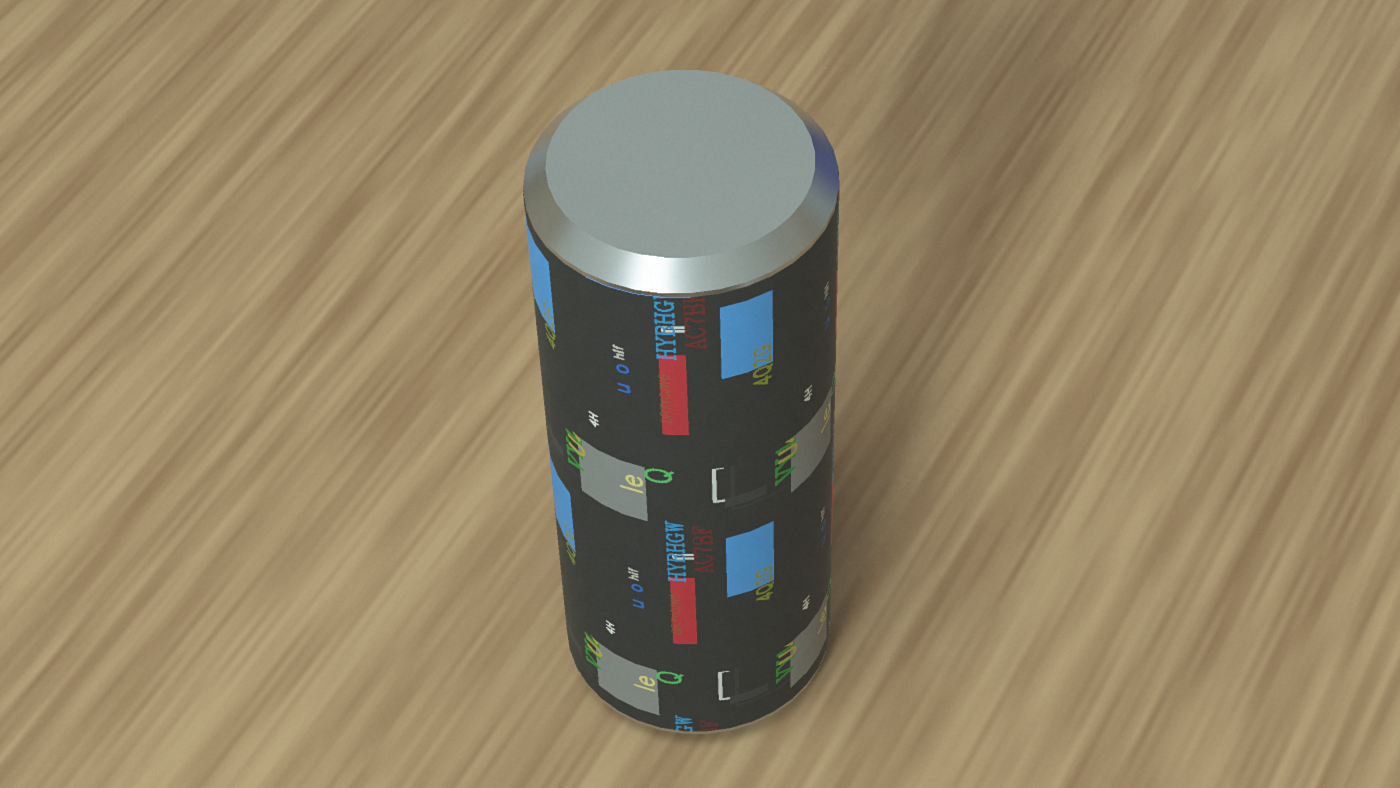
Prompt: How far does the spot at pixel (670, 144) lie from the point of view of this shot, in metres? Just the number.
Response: 0.460

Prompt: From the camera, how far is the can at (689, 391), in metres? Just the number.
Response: 0.461

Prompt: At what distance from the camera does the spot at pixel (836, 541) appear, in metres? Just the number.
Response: 0.574

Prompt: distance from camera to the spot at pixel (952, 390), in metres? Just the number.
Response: 0.601

